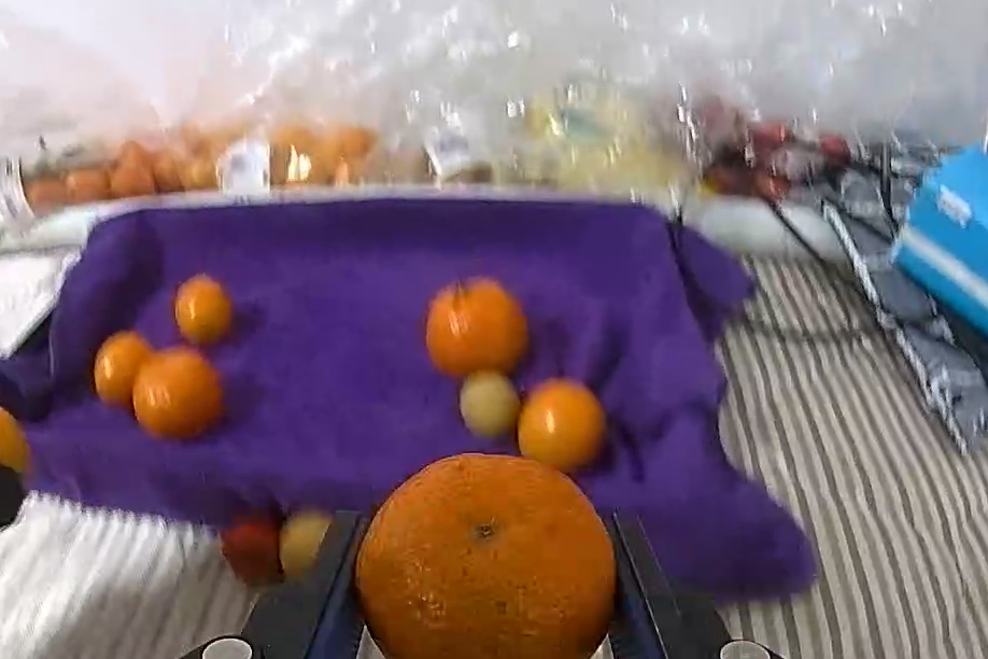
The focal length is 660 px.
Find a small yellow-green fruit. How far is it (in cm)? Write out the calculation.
Pixel: (485, 401)
Edge pixels: (487, 438), (492, 371)
Apparent span = sqrt((492 - 487)^2 + (438 - 371)^2) = 67 px
Physical span ≈ 2.6 cm
Distance from the camera = focal length * physical span / apparent span = 660 * 2.6 / 67 = 25.6 cm
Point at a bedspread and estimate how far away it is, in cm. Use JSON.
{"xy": [959, 653], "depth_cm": 17.4}
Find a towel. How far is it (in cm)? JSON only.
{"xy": [364, 266], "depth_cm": 37.6}
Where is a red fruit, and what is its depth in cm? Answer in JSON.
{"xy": [249, 546], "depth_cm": 21.6}
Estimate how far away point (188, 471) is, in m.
0.224
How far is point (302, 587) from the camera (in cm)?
9.3
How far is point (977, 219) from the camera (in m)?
0.248
